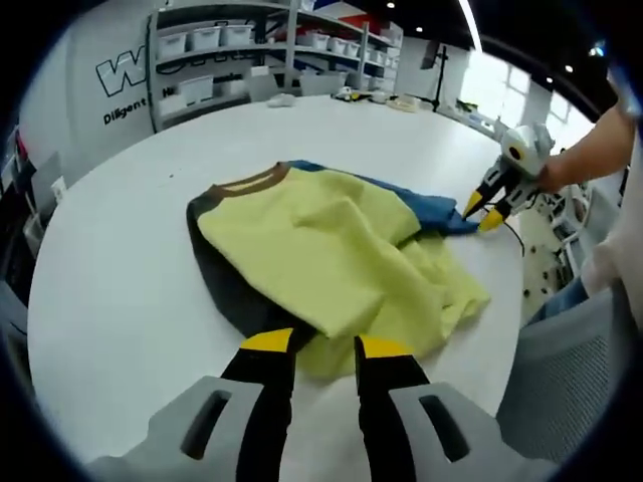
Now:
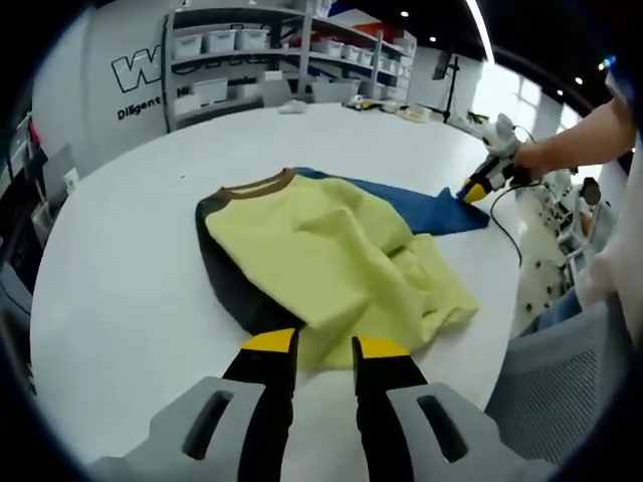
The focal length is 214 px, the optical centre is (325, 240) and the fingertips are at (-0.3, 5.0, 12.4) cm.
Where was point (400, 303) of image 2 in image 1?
[417, 299]
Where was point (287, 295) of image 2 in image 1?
[293, 299]
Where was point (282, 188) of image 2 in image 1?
[277, 182]
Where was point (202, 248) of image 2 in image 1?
[195, 250]
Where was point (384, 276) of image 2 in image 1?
[397, 271]
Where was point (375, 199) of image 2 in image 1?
[377, 189]
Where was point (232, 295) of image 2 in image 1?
[231, 299]
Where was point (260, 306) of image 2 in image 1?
[265, 311]
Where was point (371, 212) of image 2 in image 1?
[374, 202]
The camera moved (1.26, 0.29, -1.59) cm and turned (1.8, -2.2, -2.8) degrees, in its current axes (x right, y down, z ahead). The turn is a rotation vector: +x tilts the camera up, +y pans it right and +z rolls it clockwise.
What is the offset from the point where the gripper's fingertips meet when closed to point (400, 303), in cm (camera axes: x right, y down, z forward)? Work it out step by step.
Match in image 1: (417, 299)
Lens distortion: too large to triangulate
Depth ≈ 16.0 cm
Right of the camera ≈ 6.0 cm
Down from the camera ≈ 5.1 cm
Offset = (right, down, depth) - fingertips = (6.0, 5.1, 16.0) - (-0.3, 5.0, 12.4) = (6.3, 0.1, 3.6) cm
If I closed now, would that point be between the fingertips? no
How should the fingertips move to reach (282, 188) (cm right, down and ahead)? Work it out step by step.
Match in image 1: (277, 182)
Lens distortion: small
With the camera's turn undone = (277, 182) rotated by (-1.8, 2.2, 2.8) degrees = (289, 188)
Parallax in x = 289 - 282 = 7 px, too small to triangulate
Depth ≈ 32.4 cm
Right of the camera ≈ -6.7 cm
Down from the camera ≈ -8.2 cm
Offset = (right, down, depth) - fingertips = (-6.7, -8.2, 32.4) - (-0.3, 5.0, 12.4) = (-6.4, -13.2, 20.0) cm
If I closed now, would that point be between the fingertips? no
